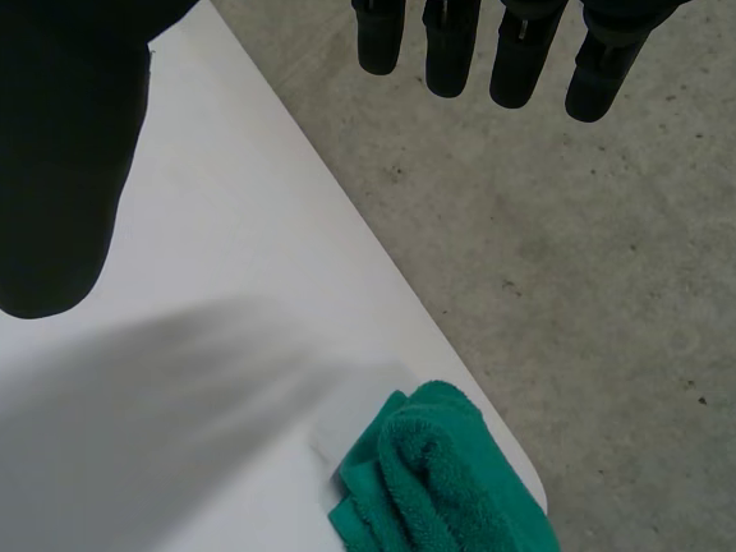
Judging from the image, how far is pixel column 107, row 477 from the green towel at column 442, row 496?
16.4 cm
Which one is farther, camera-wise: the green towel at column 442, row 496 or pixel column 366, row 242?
Pixel column 366, row 242
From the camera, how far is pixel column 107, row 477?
19.2 cm
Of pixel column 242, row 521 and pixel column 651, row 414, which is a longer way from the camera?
Pixel column 651, row 414
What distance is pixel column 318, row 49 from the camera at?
68.5 cm
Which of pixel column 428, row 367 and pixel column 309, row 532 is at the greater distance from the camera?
Pixel column 428, row 367
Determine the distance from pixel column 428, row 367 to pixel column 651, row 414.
28.5 cm
